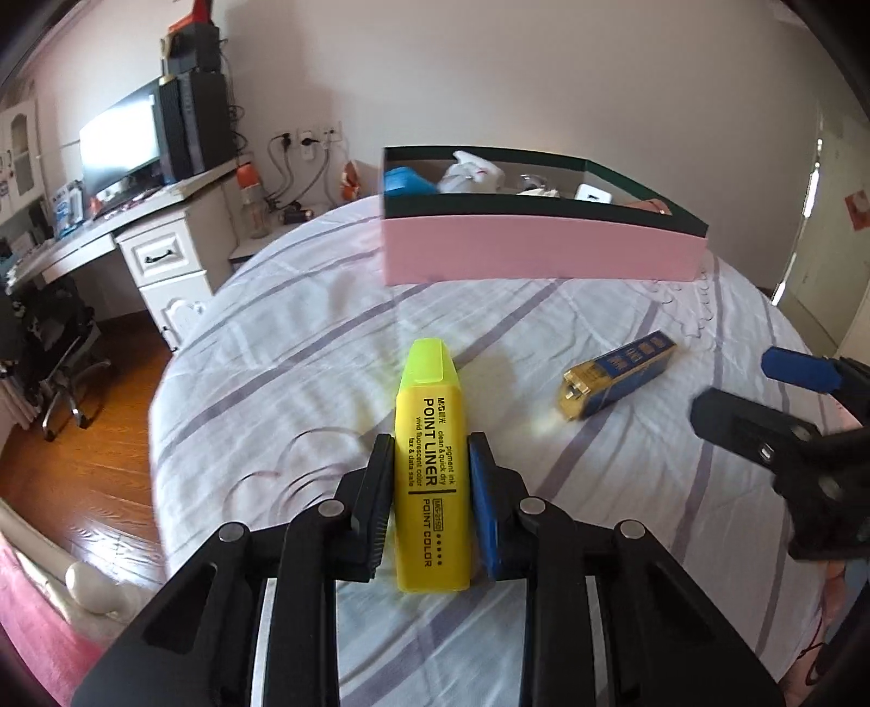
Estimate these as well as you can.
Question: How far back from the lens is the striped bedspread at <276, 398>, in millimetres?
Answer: 137 mm

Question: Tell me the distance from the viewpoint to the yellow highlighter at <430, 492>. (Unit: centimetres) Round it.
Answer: 10 cm

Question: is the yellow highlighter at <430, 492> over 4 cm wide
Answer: No

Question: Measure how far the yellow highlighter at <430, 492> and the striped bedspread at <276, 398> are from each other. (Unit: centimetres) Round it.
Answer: 8 cm

